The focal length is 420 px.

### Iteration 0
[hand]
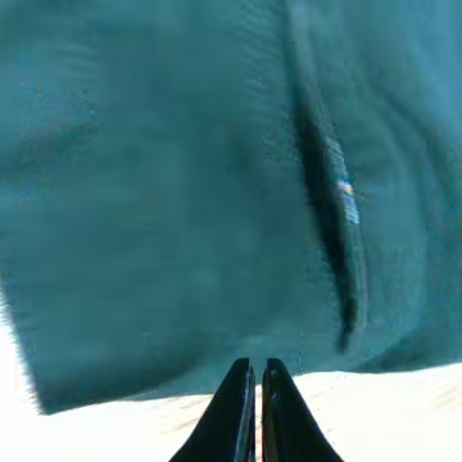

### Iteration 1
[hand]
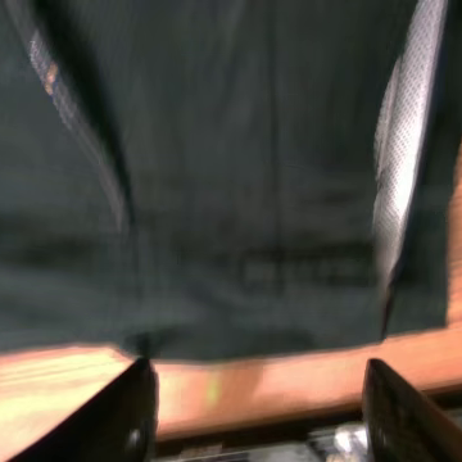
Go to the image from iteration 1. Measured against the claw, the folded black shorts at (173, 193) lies left.
